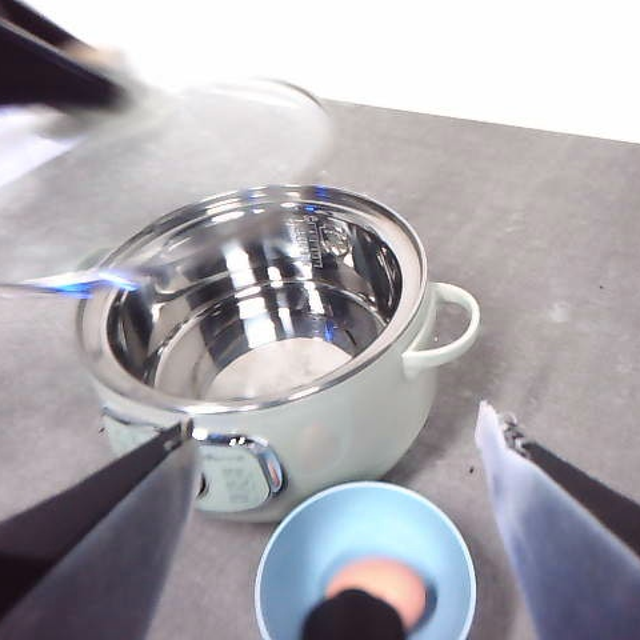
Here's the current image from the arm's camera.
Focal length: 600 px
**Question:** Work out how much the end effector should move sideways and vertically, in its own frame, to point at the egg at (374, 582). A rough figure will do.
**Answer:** The in-plane displacement from the gripper axis to the egg at (374, 582) amounts to 2 centimetres to the right and 20 centimetres down.

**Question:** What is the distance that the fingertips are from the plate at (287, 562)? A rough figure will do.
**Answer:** It's 25 centimetres.

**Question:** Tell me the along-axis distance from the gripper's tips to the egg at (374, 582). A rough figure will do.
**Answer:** Still 15 centimetres.

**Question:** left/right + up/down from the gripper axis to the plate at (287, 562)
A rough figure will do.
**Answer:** It's 3 centimetres to the left and 19 centimetres down in the gripper's frame.

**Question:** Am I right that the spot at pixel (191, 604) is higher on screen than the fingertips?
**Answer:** No.

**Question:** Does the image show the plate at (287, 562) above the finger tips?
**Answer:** No.

